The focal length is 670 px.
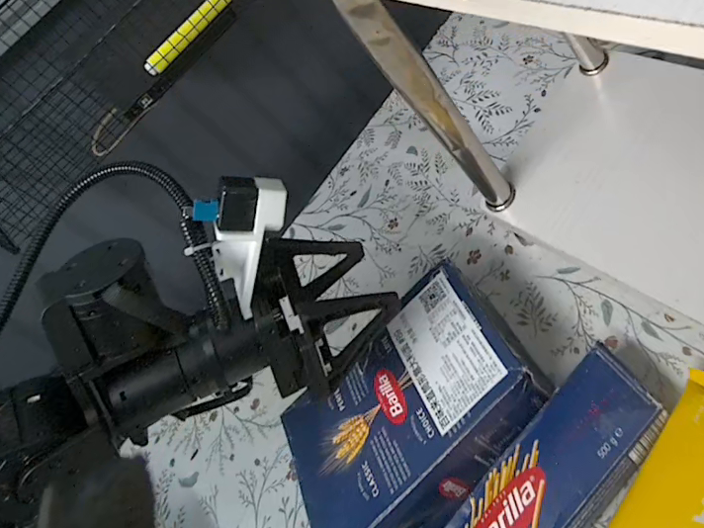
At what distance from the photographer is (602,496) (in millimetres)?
477

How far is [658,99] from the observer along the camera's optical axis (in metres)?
0.540

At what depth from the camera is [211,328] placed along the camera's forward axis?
1.729 feet

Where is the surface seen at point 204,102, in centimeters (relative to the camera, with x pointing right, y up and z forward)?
(-17.5, 18.9, 83.6)

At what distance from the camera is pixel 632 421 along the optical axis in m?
0.471

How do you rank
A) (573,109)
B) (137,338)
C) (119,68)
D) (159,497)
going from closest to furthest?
(137,338), (573,109), (119,68), (159,497)

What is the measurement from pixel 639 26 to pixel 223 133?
700 mm

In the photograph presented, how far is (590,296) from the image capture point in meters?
0.573

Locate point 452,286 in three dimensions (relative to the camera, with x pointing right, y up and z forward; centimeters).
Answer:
(8.7, -1.5, 57.5)

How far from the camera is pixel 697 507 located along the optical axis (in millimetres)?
428

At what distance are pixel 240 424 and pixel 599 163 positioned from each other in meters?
0.451

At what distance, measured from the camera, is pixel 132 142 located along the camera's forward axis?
2.660 feet

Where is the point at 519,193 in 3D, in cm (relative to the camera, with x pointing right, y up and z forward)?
(15.2, 6.0, 59.0)

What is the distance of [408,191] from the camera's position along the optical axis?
783 mm

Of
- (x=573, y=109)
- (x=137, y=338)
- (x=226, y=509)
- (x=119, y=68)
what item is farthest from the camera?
(x=226, y=509)

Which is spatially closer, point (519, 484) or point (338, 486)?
point (519, 484)

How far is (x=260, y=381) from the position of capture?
0.783 metres

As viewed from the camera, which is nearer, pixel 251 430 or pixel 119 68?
pixel 119 68

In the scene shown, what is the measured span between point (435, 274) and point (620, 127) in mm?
205

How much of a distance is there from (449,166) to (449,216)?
6.6 cm

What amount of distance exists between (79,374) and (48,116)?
13.61 inches

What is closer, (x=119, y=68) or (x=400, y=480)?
(x=400, y=480)

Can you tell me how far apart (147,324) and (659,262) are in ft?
1.185
